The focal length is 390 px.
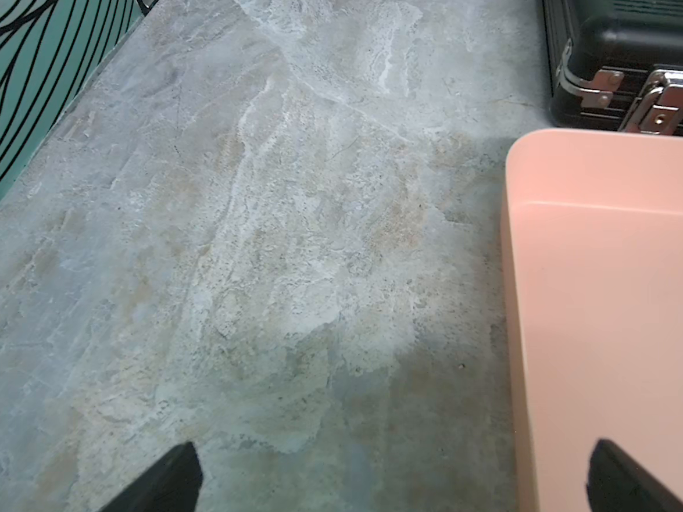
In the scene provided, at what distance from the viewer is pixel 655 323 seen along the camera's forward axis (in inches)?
6.43

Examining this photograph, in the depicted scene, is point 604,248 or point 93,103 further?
point 93,103

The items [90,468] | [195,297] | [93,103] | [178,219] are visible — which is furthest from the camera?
[93,103]

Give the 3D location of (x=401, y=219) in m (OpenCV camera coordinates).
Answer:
(0.034, -0.019, 0.209)

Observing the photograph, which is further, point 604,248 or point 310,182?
point 310,182

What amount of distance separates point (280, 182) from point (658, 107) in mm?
210

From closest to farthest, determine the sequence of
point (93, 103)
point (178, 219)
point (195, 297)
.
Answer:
1. point (195, 297)
2. point (178, 219)
3. point (93, 103)

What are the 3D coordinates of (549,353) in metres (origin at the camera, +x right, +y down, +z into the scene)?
(0.092, 0.040, 0.164)

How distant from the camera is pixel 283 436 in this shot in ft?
0.539

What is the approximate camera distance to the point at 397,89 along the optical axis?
0.858ft

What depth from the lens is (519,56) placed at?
0.267m

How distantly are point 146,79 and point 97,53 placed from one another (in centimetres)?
12.9

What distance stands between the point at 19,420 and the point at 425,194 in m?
0.204

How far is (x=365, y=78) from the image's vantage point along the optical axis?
10.64 inches

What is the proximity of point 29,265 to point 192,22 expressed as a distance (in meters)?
0.214

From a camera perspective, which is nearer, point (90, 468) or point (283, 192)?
point (90, 468)

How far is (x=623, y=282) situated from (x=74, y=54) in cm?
44.0

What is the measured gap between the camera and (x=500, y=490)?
14.4 centimetres

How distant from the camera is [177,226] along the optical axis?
0.224 meters

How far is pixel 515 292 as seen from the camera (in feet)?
0.458

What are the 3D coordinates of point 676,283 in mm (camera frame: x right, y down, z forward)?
(162, 13, 170)

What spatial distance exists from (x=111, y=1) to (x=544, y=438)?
0.475 metres

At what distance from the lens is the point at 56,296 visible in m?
0.211
